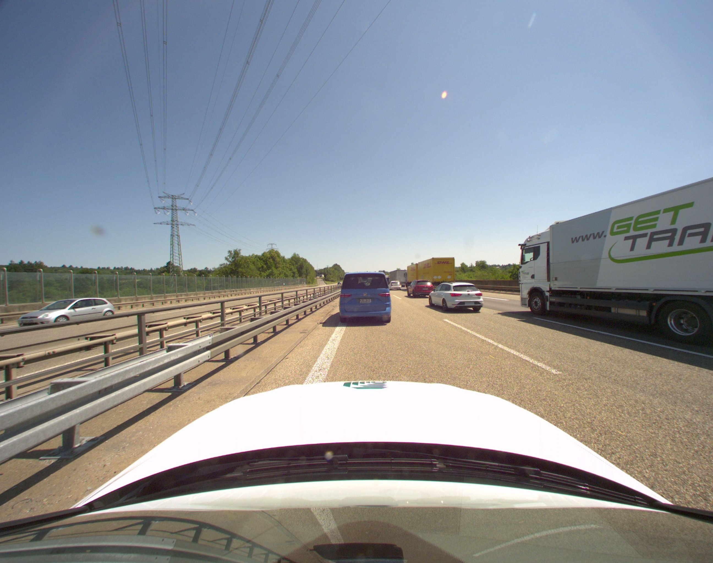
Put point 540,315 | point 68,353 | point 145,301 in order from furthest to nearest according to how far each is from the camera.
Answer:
point 145,301 → point 540,315 → point 68,353

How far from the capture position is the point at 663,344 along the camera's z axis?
599 centimetres

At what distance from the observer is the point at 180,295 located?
34.8 m

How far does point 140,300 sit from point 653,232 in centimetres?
3798

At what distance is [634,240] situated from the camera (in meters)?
7.32

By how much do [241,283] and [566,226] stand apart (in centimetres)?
5272

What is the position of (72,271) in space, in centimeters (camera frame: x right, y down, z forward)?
(-2415, -70, 2227)

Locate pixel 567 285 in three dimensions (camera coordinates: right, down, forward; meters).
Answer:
(7.46, 0.20, 9.64)

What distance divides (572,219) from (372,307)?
25.3 ft

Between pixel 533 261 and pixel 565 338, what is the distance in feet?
19.3

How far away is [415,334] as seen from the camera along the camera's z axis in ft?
24.7

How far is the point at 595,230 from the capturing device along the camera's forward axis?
8.46 m

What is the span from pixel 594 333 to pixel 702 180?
4.02 m

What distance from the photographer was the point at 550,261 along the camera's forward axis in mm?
10535

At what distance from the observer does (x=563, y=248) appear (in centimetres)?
996

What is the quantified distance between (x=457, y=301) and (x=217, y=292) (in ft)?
138

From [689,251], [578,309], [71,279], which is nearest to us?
[689,251]

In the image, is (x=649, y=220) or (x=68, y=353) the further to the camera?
(x=649, y=220)

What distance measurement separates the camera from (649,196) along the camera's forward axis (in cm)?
686

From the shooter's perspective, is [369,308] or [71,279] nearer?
[369,308]

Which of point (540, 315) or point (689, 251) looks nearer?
point (689, 251)

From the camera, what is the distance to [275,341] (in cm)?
652

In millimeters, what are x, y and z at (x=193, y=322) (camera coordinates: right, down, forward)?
(-5014, 1249, 7981)
